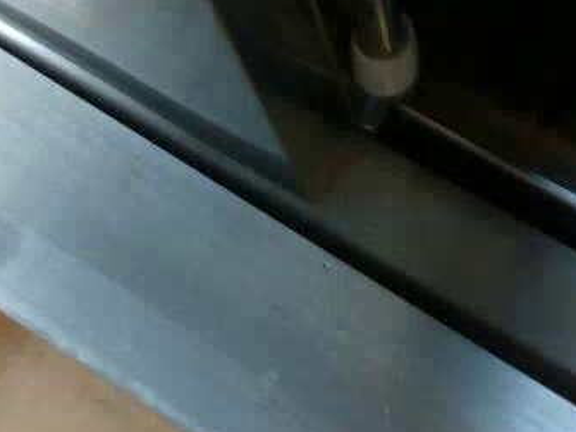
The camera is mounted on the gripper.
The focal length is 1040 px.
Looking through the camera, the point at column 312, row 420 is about 9in away.
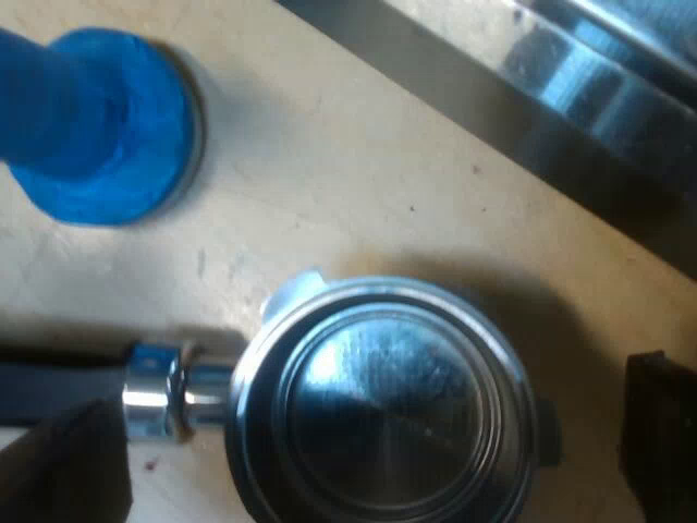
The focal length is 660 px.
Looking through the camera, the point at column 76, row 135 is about 6in away.
